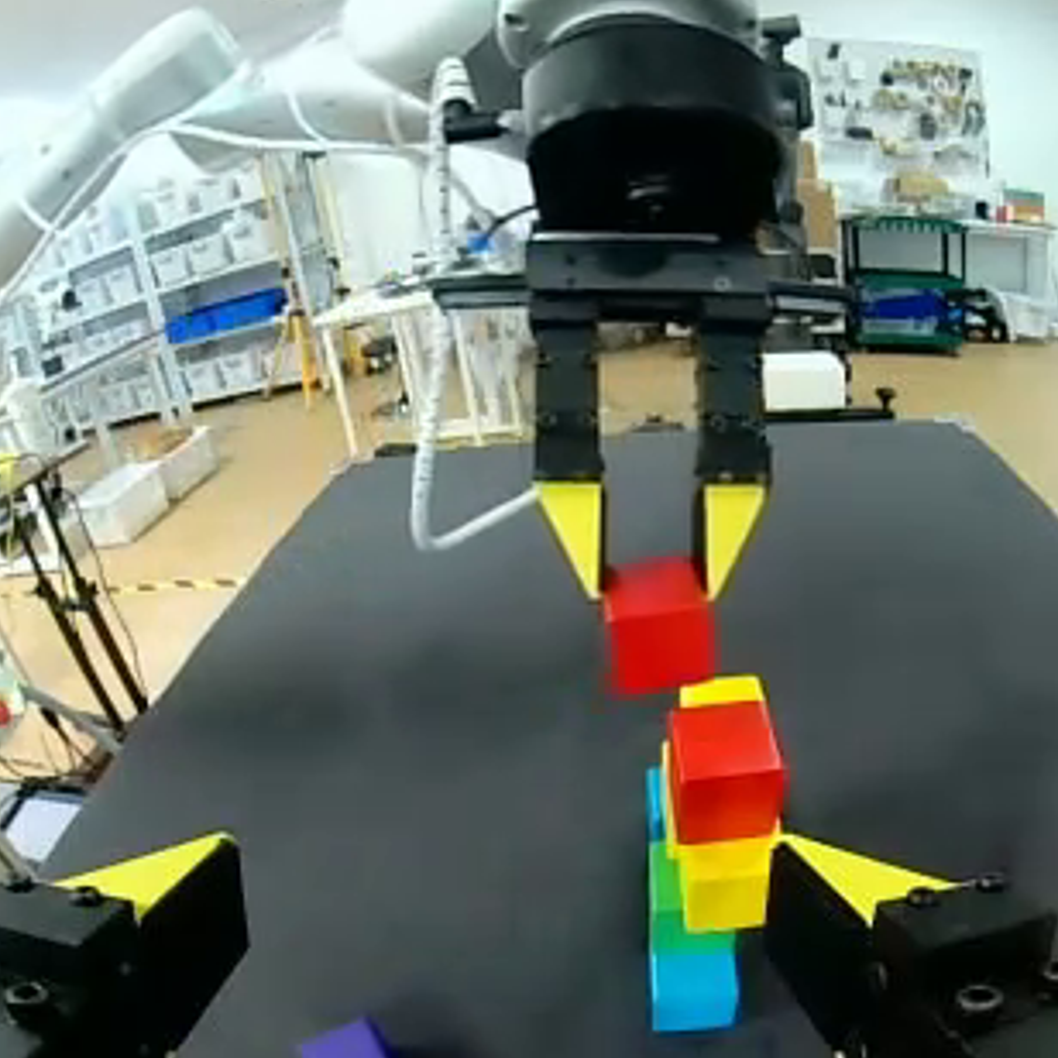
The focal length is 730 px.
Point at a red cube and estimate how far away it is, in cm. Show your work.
Location: (657, 609)
Edges: (652, 560), (664, 690)
Apparent size = √((664 - 652)² + (690 - 560)²) = 131 px
True size ≈ 4.1 cm
Depth = focal length × true size / apparent size = 730 × 4.1 / 131 = 22.8 cm
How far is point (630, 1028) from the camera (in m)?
0.234
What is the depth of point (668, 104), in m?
0.137
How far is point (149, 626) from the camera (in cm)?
213.7
